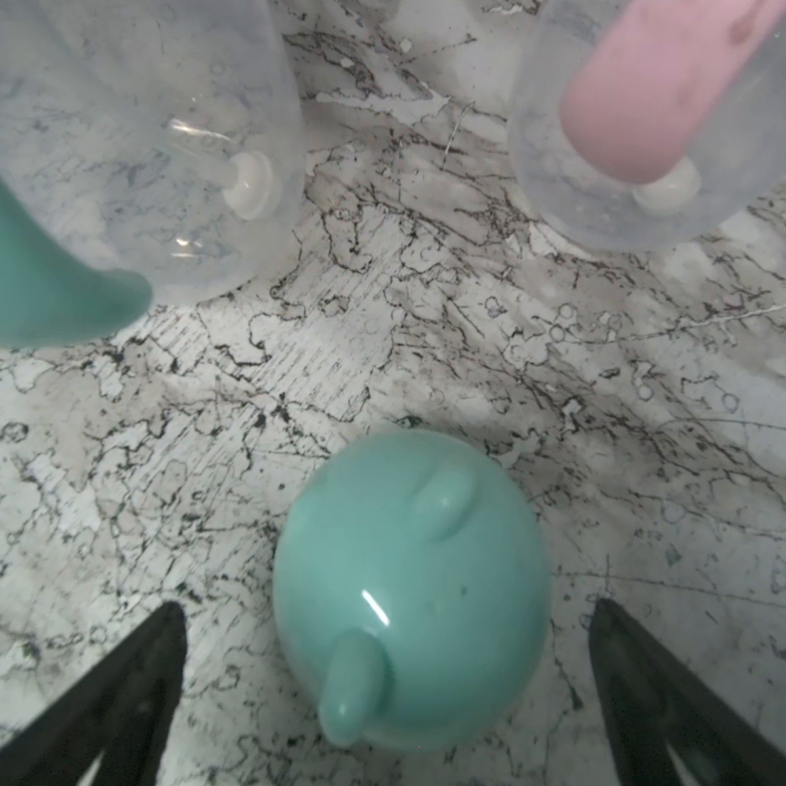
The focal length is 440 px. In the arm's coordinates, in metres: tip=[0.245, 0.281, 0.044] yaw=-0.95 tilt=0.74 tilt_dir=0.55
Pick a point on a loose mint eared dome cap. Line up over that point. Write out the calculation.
Loose mint eared dome cap: at (410, 591)
Going straight down, the gripper lands at: (392, 632)
Gap right in the image: about 0.002 m
Gap up in the image: about 0.010 m
Image right, in the arm's axes = (cos(yaw), sin(yaw)) = (cos(-0.95), sin(-0.95)) = (0.582, -0.813)
Image up, in the arm's axes = (-sin(yaw), cos(yaw)) = (0.813, 0.582)
Move = gap right * image right + gap up * image up = 0.002 * (0.582, -0.813) + 0.010 * (0.813, 0.582) = (0.009, 0.004) m
Goal = tip + move = (0.245, 0.281) + (0.009, 0.004) = (0.254, 0.285) m
Length of the move = sqrt(0.009^2 + 0.004^2) = 0.010 m
Lined up before the move (within 0.02 m)? 0.010 < 0.02, so yes
